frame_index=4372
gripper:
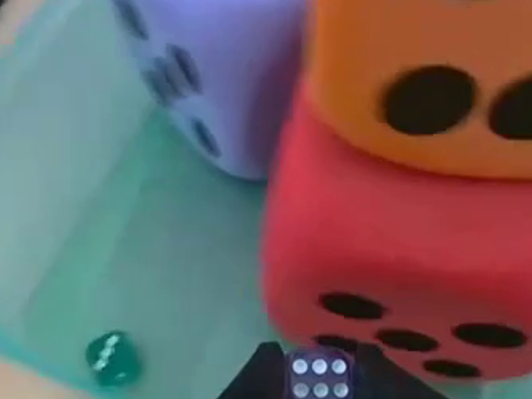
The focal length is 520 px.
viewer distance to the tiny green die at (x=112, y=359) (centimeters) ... 18.2
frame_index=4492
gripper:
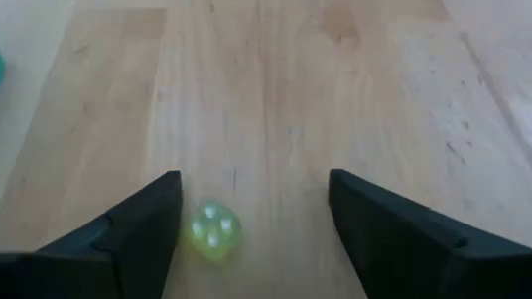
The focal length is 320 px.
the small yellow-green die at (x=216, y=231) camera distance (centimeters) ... 9.2
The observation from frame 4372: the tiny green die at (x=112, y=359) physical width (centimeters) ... 1.8
